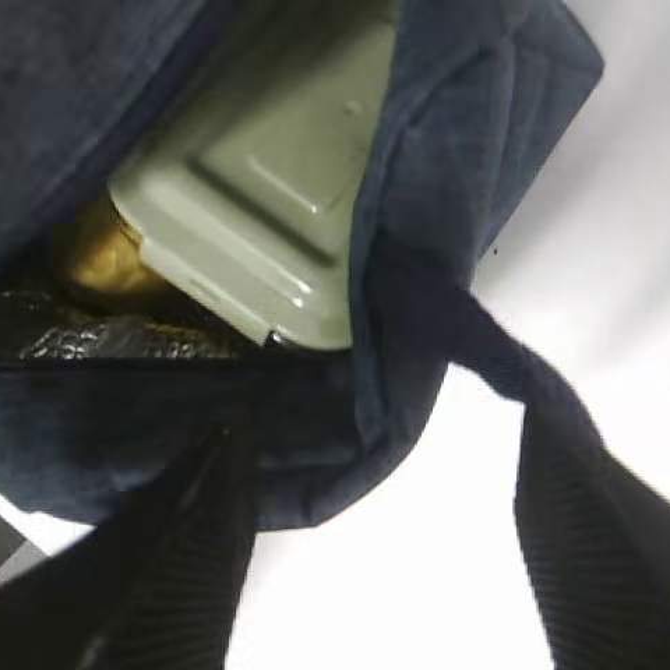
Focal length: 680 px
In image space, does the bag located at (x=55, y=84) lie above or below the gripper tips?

Above

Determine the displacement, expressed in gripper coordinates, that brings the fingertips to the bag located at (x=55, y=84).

Left: 60 mm; up: 58 mm; forward: 35 mm

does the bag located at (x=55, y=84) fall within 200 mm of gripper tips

Yep

